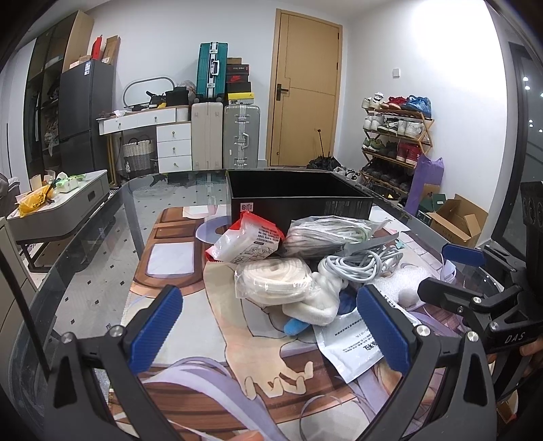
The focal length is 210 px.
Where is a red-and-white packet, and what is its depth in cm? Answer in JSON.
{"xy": [248, 241], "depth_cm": 17.7}
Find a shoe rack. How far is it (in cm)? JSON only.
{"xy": [397, 142], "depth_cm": 150.2}
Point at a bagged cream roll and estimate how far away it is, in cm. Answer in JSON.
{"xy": [275, 282], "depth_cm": 14.6}
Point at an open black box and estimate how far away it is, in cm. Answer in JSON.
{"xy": [299, 200], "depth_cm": 22.2}
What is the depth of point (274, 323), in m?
0.163
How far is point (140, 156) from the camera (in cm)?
170.7
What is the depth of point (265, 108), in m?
2.205
